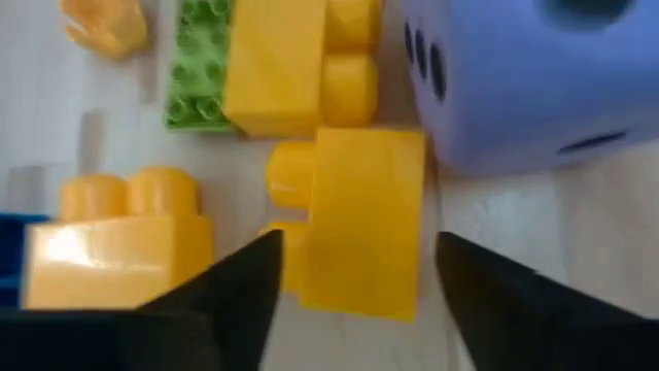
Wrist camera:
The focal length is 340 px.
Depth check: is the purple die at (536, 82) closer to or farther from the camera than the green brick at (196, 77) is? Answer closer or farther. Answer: closer
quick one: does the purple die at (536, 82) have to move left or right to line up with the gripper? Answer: left
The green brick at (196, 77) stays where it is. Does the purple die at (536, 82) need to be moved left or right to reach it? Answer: left
